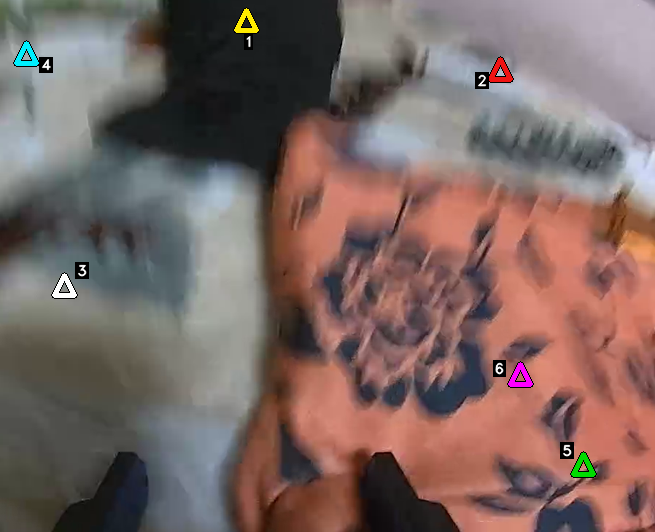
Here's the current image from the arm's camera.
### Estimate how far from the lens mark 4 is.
about 22.7 cm

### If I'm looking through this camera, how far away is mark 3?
about 11.6 cm

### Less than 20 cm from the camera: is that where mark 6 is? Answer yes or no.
yes

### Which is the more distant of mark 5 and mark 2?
mark 2

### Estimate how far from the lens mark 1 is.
about 23.0 cm

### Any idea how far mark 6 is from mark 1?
about 22.7 cm

